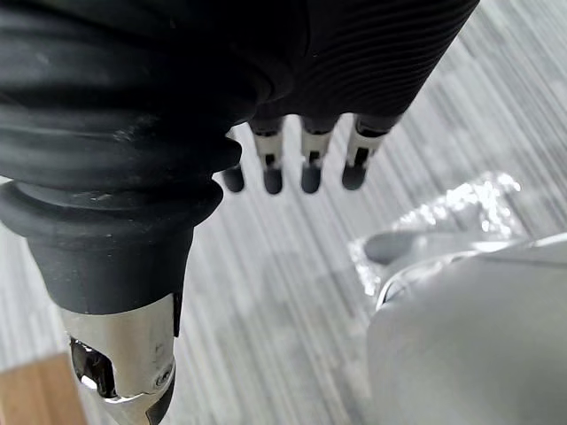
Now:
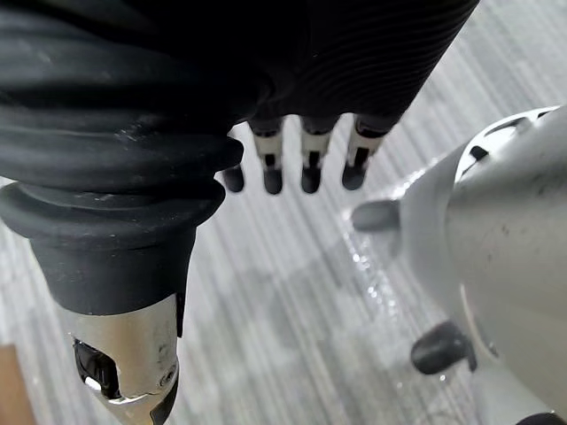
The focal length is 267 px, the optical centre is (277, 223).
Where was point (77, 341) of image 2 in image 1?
on the gripper
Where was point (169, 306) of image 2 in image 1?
on the gripper
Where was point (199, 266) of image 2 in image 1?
[220, 291]
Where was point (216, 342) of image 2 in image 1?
[237, 362]
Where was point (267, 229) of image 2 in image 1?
[281, 259]
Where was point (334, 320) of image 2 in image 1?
[346, 349]
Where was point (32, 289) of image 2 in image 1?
hidden
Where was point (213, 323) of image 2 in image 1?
[233, 345]
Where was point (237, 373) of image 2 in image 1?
[256, 392]
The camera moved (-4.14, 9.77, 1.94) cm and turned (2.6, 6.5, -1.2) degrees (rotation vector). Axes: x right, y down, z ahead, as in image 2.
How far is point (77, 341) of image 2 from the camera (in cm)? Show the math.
Match in image 1: it moves with the camera, so can't triangulate
Depth ≈ 6.5 cm
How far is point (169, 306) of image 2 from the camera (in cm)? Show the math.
Match in image 1: it moves with the camera, so can't triangulate
Depth ≈ 7.2 cm
